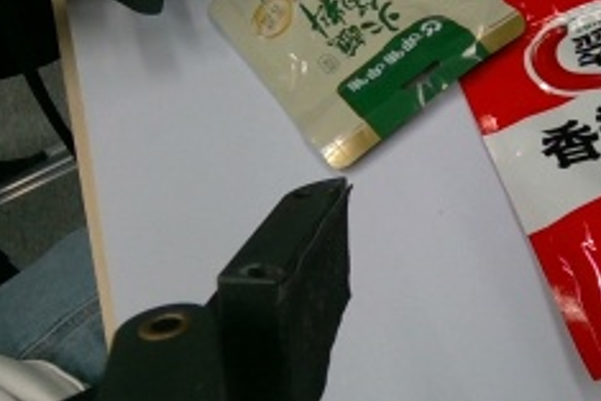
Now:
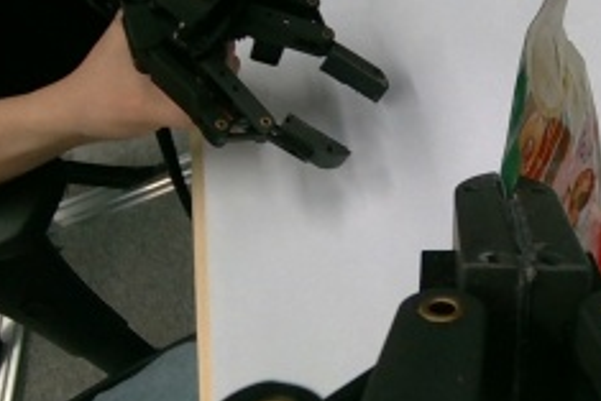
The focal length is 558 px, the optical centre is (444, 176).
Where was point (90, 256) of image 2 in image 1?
out of view
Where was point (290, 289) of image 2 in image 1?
[166, 108]
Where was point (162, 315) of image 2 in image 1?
hidden
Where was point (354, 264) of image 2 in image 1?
[226, 77]
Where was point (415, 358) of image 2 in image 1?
on the gripper
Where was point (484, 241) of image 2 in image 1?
on the gripper
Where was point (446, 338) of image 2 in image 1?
on the gripper
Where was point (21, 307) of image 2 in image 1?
out of view
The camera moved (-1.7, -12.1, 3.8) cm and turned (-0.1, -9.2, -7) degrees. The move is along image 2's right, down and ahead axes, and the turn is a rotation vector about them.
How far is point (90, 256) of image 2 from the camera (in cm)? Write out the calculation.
In image 1: out of view, so can't triangulate
Depth by eye ~ 126.2 cm
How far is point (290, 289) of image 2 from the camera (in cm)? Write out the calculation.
In image 1: (166, 108)
Lens distortion: small
Corrected for the turn = (166, 108) rotated by (0.1, 9.2, 7) degrees = (280, 85)
Shift in y = 85 - 289 = -204 px
Pixels from centre = 85 - 176 = -91 px
Depth = (focal length * move down - pixels from centre * move ahead) / shift = (558 * (-12.1) - (-91) * 3.8) / (-204) = (-6751.8 - (-345.8)) / (-204) = -6406 / (-204) = 31.4 cm
